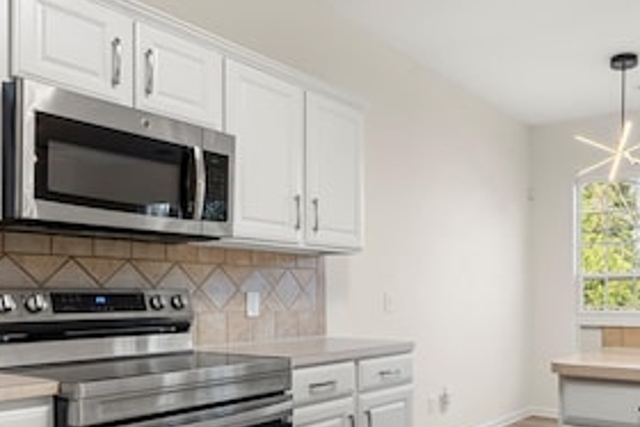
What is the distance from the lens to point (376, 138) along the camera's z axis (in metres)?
3.94

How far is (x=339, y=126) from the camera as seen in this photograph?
3084 millimetres

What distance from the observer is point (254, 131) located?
2690mm

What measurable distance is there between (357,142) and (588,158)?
10.3 ft

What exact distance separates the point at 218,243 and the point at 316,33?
5.07 ft

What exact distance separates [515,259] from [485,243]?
0.62 m

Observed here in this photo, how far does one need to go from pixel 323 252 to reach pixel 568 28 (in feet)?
6.88

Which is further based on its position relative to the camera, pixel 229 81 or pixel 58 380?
pixel 229 81

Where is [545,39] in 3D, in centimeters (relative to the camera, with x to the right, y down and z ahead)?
(142, -107, 395)

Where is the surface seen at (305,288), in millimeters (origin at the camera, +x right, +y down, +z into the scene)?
(-59, 401, 3278)

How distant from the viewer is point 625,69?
4.31 m

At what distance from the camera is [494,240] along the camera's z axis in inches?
203

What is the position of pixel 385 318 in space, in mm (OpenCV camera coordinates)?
(410, 652, 3802)

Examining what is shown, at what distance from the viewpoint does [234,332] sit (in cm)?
288

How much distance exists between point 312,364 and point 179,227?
0.68 meters

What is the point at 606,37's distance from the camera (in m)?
3.86

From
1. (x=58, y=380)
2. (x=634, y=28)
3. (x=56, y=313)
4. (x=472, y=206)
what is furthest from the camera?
(x=472, y=206)

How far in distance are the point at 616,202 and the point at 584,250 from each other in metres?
0.50

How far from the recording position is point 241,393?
203 cm

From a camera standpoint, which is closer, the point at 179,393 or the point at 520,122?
the point at 179,393

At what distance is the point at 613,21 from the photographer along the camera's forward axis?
3.64 meters

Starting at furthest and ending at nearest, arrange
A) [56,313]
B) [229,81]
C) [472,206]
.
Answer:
[472,206] → [229,81] → [56,313]

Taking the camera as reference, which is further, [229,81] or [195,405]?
[229,81]
